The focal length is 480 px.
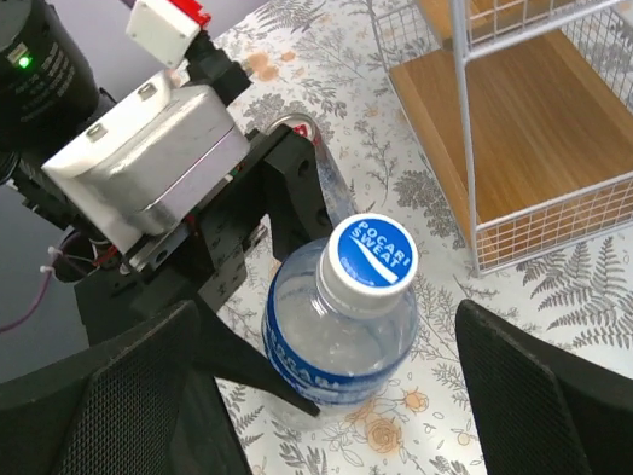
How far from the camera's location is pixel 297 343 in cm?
17.6

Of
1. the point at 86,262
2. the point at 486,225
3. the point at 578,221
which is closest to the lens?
the point at 486,225

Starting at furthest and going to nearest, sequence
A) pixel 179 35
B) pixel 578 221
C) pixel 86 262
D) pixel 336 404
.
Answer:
pixel 86 262 → pixel 578 221 → pixel 336 404 → pixel 179 35

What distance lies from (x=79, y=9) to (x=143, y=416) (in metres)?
0.765

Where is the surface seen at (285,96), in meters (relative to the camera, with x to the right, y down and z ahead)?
(-0.041, -0.189, 0.642)

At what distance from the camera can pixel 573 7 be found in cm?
21.7

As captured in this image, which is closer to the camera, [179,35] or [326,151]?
[179,35]

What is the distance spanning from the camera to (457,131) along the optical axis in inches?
19.64

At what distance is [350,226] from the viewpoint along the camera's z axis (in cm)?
15.1

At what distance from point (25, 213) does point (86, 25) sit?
0.963 ft

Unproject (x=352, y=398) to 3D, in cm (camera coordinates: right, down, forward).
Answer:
(1.5, 6.6, 19.3)

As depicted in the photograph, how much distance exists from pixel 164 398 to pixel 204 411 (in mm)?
362

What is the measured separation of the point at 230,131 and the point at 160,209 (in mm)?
31

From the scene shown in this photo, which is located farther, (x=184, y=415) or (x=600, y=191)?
(x=184, y=415)

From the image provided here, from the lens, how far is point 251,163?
0.202 m

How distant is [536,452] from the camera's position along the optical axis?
0.286 ft

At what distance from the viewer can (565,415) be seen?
0.076 metres

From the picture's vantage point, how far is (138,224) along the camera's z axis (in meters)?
0.134

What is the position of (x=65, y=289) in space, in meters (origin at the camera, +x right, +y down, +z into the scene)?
(-0.315, 0.065, 0.601)

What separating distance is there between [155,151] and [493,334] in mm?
97

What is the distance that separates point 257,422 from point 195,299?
0.919 ft

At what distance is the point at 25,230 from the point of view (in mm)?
689

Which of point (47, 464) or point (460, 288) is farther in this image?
point (460, 288)
